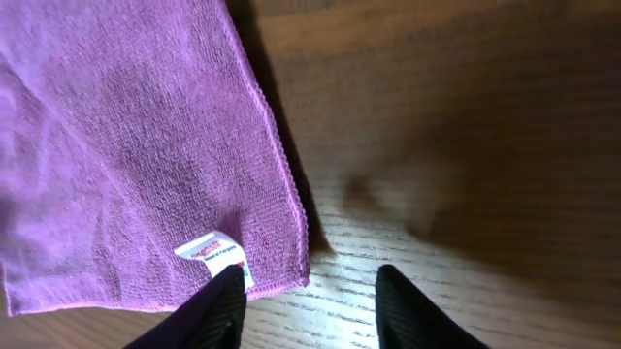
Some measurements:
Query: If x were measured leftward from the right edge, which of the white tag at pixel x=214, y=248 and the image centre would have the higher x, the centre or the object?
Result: the object
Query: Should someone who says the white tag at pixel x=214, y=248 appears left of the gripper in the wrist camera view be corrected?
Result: no
